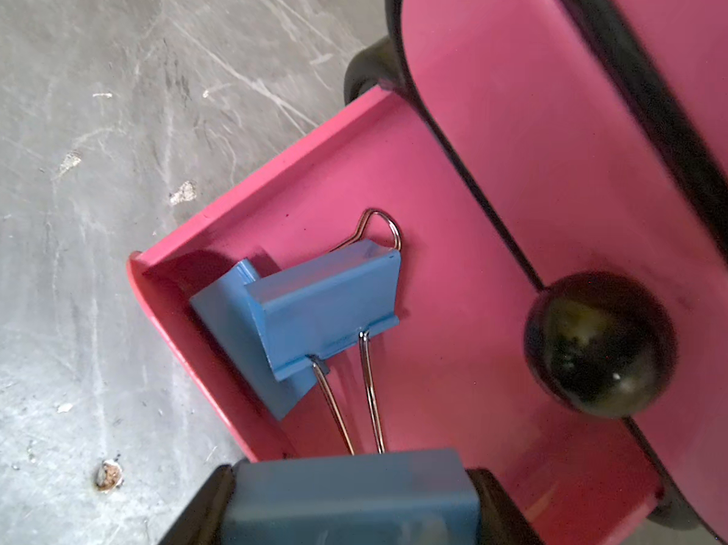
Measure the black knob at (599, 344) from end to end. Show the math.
Physical size ≈ 2.9 cm
Edges: (578, 410), (622, 277)
Size in the image = √((622 - 578)² + (410 - 277)²) = 140 px
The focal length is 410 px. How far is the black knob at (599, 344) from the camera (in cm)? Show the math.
Distance = focal length · physical size / size in the image = 410 · 2.9 / 140 = 8.5 cm
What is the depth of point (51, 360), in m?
0.154
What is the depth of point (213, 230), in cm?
14.2
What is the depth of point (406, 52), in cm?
11.1
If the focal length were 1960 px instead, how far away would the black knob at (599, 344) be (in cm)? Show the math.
Distance = focal length · physical size / size in the image = 1960 · 2.9 / 140 = 40.6 cm
